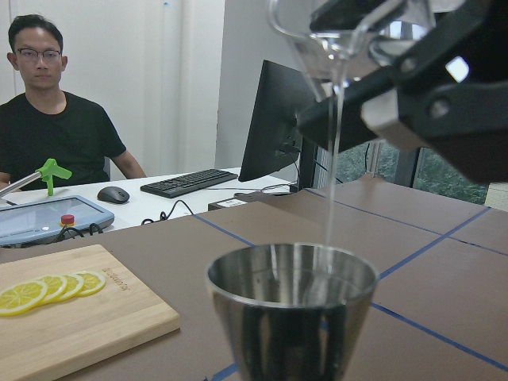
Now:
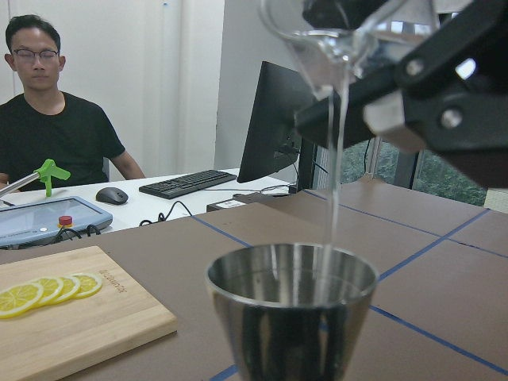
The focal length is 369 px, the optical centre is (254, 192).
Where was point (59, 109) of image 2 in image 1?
[60, 109]
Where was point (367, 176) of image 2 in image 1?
[368, 175]
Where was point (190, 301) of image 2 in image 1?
[192, 299]
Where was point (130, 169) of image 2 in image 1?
[131, 168]
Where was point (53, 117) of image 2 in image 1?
[54, 116]
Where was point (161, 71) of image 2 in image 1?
[162, 71]
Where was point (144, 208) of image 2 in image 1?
[146, 207]
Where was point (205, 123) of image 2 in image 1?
[206, 122]
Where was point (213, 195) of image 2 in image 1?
[214, 194]
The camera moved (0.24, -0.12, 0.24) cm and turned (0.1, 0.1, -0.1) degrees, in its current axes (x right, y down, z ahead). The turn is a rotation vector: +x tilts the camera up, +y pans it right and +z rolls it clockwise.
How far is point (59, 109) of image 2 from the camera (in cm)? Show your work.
Same point in image 1: (60, 109)
Lens distortion: small
Without the rotation = (60, 109) rotated by (-0.1, -0.1, 0.1) degrees = (59, 109)
Disparity in x = 59 - 59 = 0 px, too small to triangulate
Depth by eye ≈ 149.6 cm
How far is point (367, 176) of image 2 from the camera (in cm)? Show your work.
Same point in image 1: (368, 175)
Lens distortion: small
Without the rotation = (368, 175) rotated by (-0.1, -0.1, 0.1) degrees = (367, 176)
Disparity in x = 367 - 367 = 0 px, too small to triangulate
Depth by eye ≈ 133.3 cm
